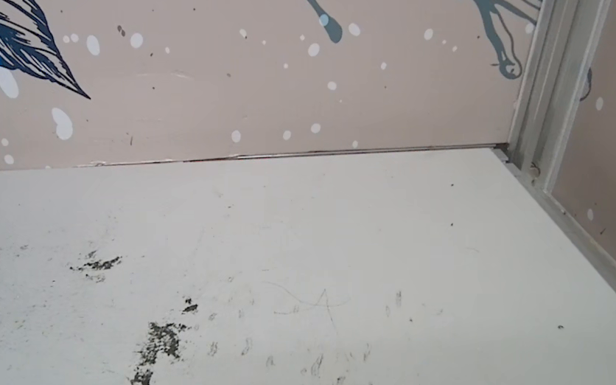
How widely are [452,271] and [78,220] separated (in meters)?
0.280

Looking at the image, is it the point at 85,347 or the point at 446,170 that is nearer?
the point at 85,347

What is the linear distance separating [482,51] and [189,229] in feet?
1.031

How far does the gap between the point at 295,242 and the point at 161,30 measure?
22.6 cm

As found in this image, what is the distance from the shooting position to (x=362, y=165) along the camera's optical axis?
457 millimetres

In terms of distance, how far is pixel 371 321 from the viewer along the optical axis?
0.964 feet

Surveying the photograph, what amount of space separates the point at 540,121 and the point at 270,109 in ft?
0.856

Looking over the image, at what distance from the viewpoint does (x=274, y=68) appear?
1.572ft

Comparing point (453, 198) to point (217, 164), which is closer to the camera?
point (453, 198)

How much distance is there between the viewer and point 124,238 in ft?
1.178

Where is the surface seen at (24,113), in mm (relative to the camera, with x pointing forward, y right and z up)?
(466, -267, 67)

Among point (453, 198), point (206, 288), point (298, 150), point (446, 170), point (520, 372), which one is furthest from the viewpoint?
point (298, 150)

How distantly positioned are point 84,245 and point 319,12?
0.274 meters

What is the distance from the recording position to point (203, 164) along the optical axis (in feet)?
1.501

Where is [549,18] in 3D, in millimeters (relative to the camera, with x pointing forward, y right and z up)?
(474, 213, 140)

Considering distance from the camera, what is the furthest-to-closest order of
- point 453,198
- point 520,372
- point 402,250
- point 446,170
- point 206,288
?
point 446,170
point 453,198
point 402,250
point 206,288
point 520,372

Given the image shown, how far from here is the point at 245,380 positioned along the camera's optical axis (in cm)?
25.4

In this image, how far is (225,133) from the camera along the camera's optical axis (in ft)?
1.630

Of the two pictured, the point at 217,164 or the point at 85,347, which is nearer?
the point at 85,347

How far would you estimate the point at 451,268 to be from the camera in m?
0.337

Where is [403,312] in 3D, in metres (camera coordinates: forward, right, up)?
(0.301, 0.058, -0.069)

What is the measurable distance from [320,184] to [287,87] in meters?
0.108

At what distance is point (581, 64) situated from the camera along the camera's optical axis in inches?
18.32
